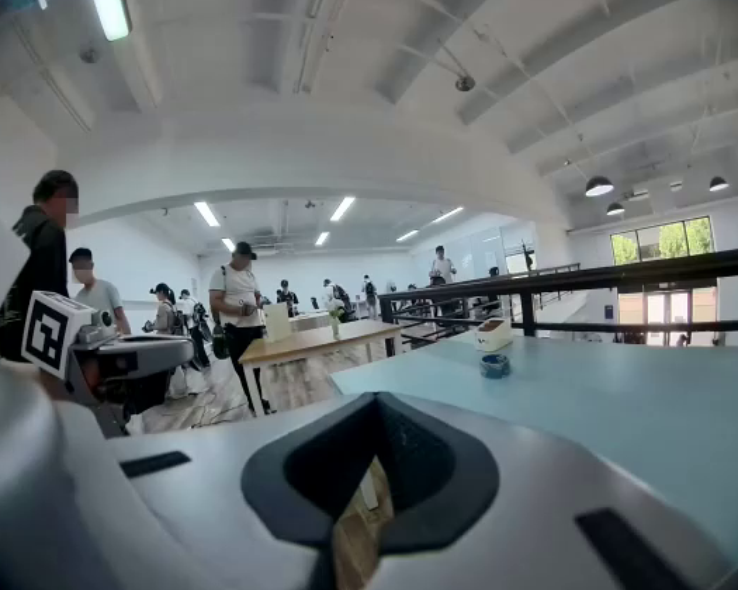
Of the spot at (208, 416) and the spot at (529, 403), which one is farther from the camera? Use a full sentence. As for the spot at (529, 403) and the spot at (208, 416), the farther away is the spot at (208, 416).
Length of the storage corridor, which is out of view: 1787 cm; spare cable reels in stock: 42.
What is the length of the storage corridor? The storage corridor is 1787 cm long.
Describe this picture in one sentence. A gripper-mounted camera looks over a pale blue-green tabletop into a bright, white-walled room where several people are standing near tables and equipment.
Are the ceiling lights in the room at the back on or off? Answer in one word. On
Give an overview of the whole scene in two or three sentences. The view is a wide-angle shot from a gripper, whose dark jaws are at the bottom, beside a pale blue-green table with a small white container and a dark blue ring-shaped item on it. Beyond it are a wooden table, a black railing and a number of people, many wearing caps, standing around a large white room. On the right, windows and a glass doorway let in daylight, with green trees outside.
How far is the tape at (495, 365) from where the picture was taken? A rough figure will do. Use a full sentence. Relative to the camera, the tape at (495, 365) sits at a depth of 2 ft.
